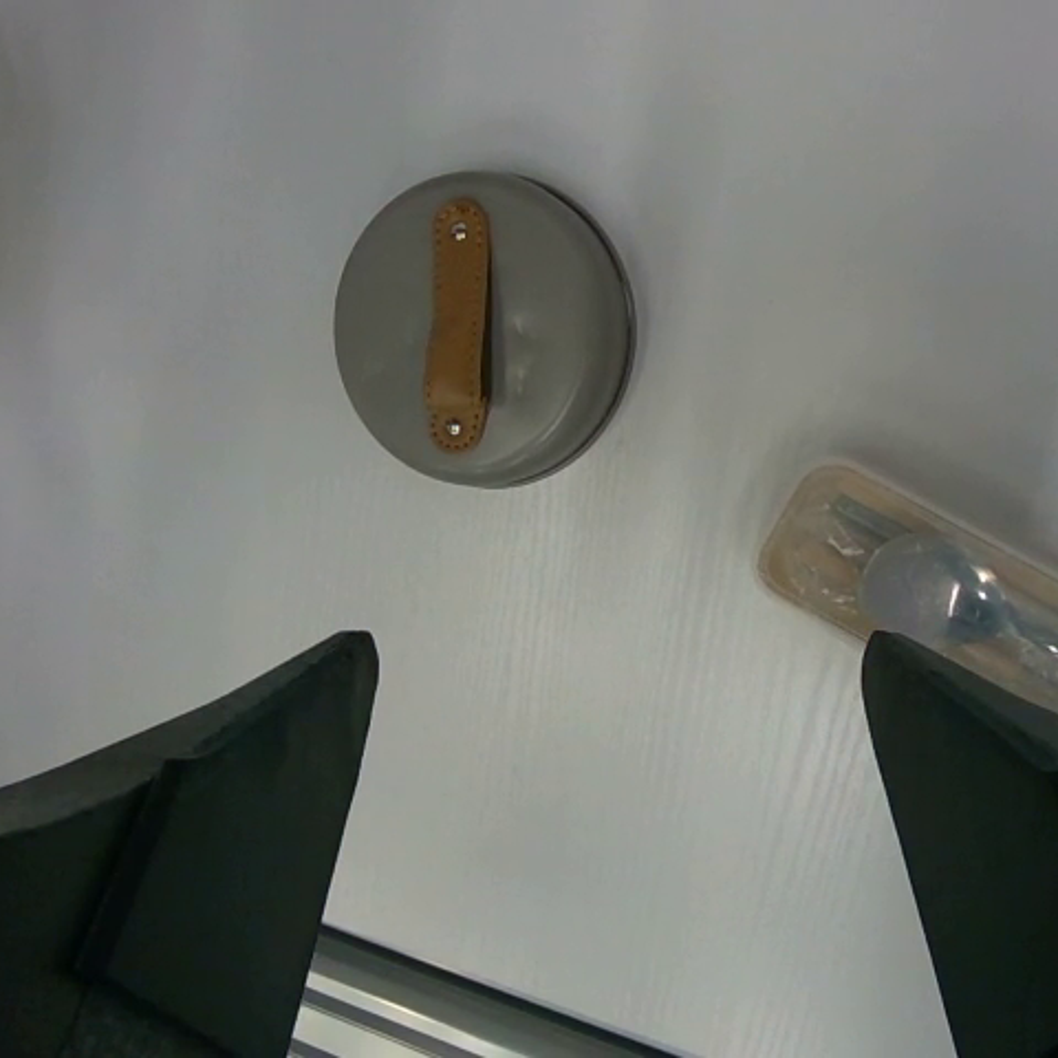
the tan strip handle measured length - 3 in
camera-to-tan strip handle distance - 11 in
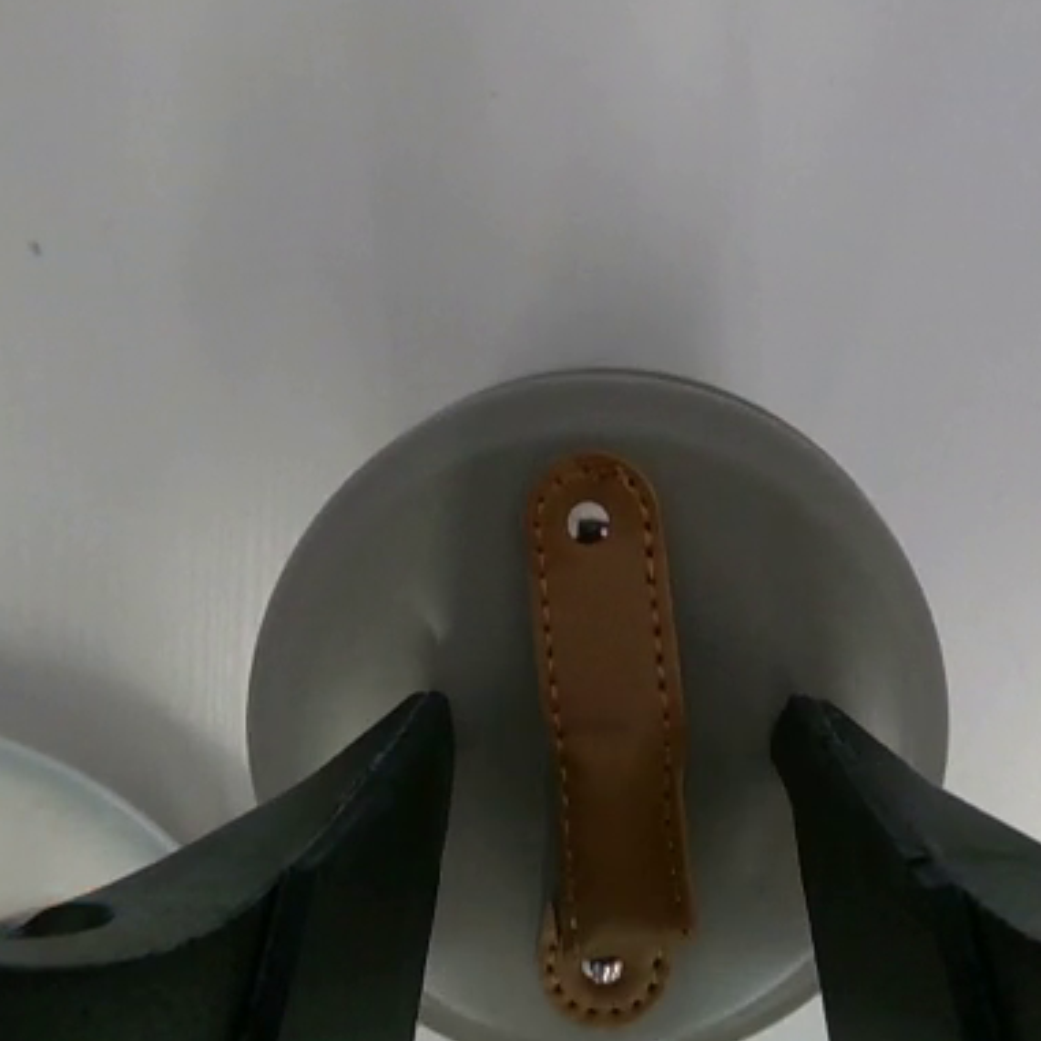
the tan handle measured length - 3 in
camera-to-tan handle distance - 6 in
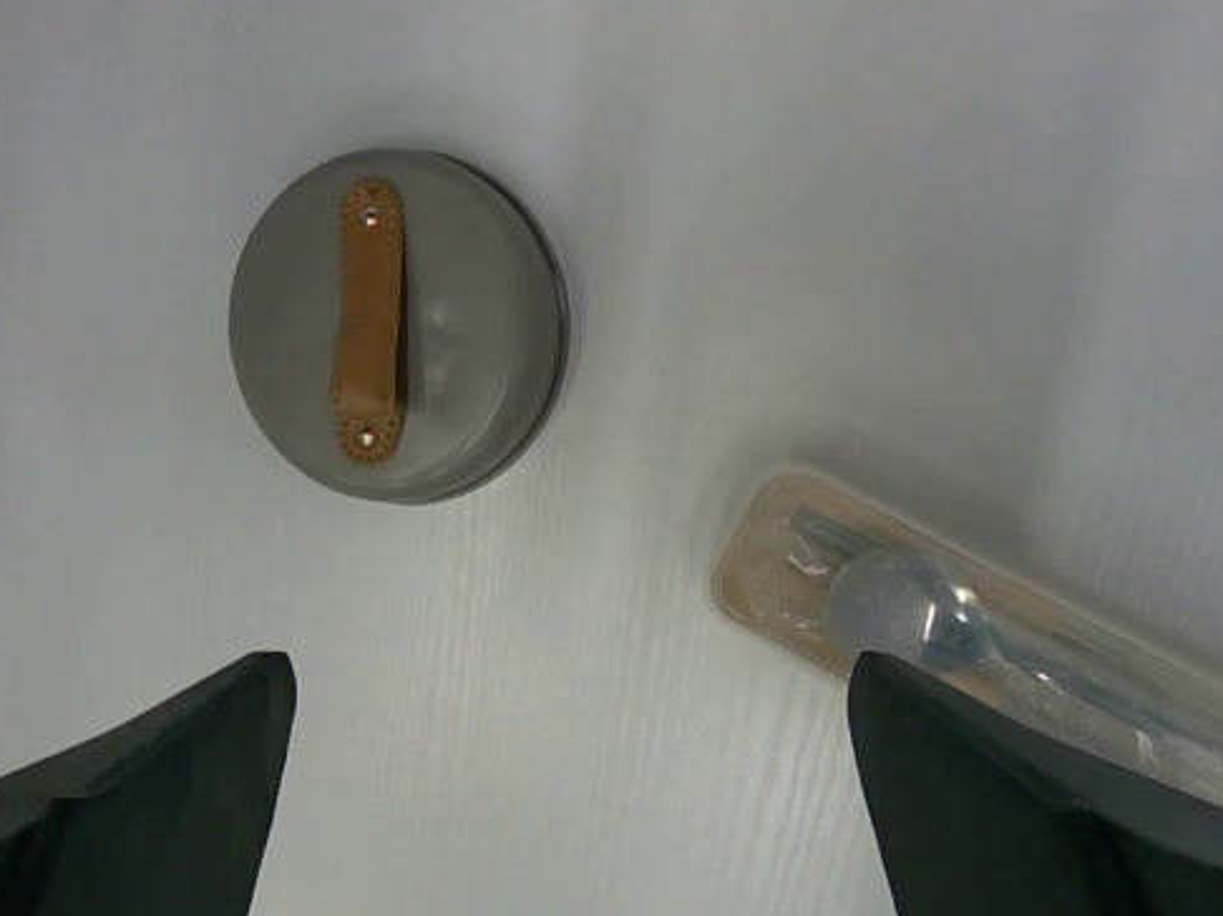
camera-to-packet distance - 11 in
